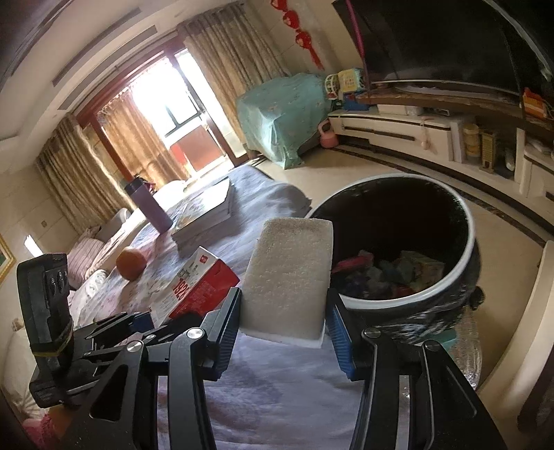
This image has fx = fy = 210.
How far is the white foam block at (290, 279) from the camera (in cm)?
11.5
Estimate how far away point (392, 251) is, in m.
0.328
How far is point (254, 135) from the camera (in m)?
2.327
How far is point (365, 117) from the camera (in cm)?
130.1
